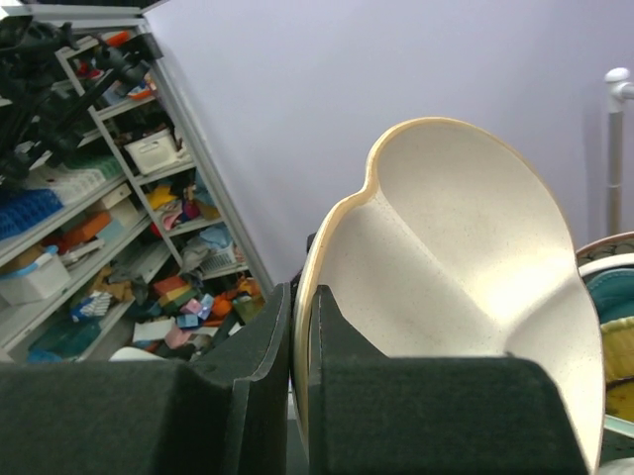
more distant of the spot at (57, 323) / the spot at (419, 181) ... The spot at (57, 323)
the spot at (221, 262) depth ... 2.579 m
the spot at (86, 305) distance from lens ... 2.085 m
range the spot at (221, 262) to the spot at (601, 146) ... 2.224 m
